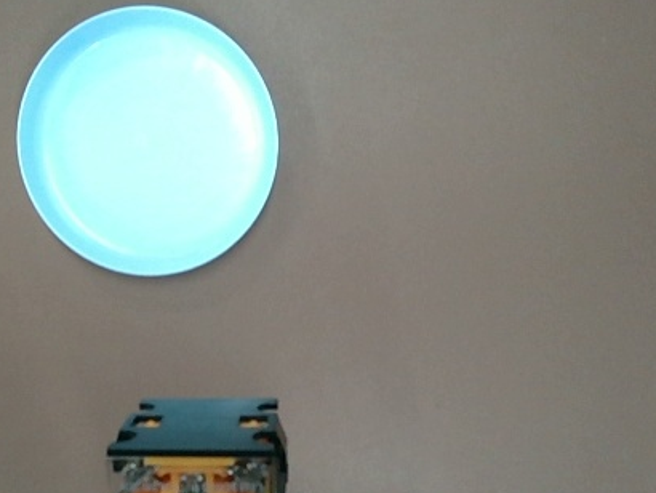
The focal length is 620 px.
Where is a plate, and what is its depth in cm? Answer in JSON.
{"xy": [146, 140], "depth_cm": 45.5}
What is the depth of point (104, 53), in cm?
44.4
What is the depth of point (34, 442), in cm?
49.5
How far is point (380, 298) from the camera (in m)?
0.477
